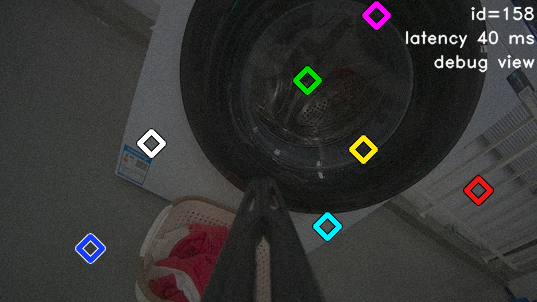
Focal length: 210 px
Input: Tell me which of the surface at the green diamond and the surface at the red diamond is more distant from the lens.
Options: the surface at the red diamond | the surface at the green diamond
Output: the surface at the red diamond
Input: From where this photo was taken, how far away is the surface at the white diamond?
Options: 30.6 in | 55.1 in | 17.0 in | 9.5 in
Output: 17.0 in
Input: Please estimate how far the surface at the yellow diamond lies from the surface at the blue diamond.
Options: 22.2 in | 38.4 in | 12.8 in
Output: 22.2 in
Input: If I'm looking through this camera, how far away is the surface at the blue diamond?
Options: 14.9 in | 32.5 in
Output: 14.9 in
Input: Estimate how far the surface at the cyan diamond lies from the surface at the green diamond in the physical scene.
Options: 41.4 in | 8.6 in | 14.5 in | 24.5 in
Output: 14.5 in
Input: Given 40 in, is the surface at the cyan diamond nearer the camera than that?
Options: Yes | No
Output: Yes
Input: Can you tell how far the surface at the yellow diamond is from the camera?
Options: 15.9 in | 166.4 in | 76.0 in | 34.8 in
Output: 15.9 in
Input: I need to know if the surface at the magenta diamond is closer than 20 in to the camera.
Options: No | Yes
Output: Yes
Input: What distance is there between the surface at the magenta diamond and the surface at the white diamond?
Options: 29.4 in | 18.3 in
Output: 18.3 in
